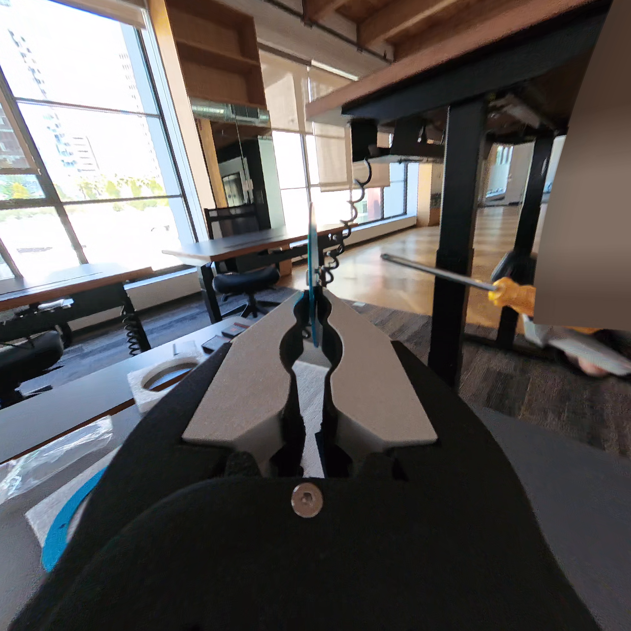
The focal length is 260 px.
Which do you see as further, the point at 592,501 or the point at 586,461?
the point at 586,461

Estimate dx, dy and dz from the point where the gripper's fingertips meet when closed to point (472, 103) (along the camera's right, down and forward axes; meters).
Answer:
(0.300, -0.392, 0.353)

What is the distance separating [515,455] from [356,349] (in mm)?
261

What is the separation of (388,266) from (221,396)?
12.784 feet

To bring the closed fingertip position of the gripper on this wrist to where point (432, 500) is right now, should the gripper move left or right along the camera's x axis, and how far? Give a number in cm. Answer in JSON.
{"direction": "right", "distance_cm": 2.3}

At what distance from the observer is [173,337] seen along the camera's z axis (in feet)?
7.543

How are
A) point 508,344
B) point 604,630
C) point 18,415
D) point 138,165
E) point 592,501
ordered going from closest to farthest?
point 604,630, point 592,501, point 18,415, point 508,344, point 138,165

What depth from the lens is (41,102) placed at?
2.292m

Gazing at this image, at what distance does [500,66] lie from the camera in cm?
44.0

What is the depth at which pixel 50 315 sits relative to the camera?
100.1cm

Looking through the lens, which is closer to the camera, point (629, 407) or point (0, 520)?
point (0, 520)

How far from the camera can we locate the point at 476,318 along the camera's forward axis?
6.588 ft

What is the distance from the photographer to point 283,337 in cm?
9.7

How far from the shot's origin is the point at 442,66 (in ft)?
1.557

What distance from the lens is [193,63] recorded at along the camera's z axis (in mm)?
2749

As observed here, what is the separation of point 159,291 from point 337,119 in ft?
9.845

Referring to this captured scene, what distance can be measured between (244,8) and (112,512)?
4.614 m

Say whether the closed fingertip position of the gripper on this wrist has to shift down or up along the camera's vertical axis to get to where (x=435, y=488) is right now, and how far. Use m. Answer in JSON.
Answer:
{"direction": "down", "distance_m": 0.050}

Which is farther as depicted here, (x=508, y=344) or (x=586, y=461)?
(x=508, y=344)

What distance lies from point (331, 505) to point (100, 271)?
1.458 metres

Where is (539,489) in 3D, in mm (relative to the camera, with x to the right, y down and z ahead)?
(185, 143, 218)

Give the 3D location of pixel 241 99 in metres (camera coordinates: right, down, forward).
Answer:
(-0.889, -2.600, 3.190)

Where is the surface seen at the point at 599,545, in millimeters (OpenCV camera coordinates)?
(194, 157, 181)

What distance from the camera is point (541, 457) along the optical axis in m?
0.243

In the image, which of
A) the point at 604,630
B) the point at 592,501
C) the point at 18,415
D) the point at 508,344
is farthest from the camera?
the point at 508,344

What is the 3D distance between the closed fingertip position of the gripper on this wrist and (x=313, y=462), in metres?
0.194

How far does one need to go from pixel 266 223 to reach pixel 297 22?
8.799 feet
